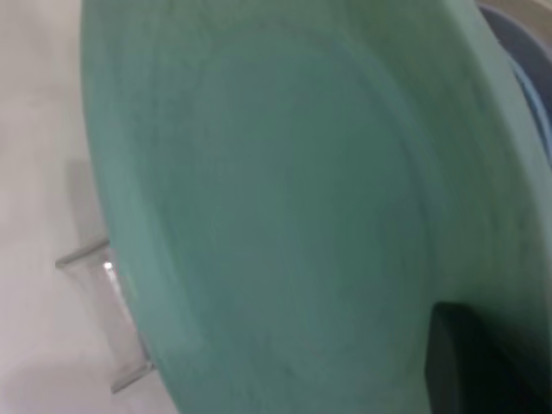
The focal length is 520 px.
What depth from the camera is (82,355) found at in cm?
32.6

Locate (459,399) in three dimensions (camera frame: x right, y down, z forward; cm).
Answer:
(3.1, 3.1, 8.6)

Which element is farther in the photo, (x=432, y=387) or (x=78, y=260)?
(x=78, y=260)

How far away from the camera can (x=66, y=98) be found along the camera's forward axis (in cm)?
36.0

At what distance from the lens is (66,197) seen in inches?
13.58

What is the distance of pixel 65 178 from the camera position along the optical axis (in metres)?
0.35

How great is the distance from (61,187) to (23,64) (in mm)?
88

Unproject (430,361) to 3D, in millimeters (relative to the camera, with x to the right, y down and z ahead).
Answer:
(37, 35, 124)

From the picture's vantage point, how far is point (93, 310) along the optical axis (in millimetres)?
336

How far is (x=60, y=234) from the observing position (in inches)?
13.30

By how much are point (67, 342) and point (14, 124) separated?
0.471 ft

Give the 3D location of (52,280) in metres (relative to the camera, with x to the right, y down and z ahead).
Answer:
(-0.136, 0.043, 0.329)

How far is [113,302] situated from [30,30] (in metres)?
0.19

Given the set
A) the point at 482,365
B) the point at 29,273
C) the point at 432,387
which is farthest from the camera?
the point at 29,273

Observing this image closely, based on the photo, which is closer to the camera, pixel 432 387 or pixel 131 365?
pixel 432 387

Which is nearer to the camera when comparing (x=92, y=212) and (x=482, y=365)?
(x=482, y=365)

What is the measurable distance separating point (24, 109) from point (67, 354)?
161 millimetres

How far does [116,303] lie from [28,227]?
0.07 metres

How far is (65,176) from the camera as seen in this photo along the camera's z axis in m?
0.35

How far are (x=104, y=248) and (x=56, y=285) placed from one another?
0.04m

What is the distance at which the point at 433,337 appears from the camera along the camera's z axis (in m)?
0.12

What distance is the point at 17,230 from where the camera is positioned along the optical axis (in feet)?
1.07

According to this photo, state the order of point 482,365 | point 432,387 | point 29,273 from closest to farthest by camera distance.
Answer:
1. point 482,365
2. point 432,387
3. point 29,273
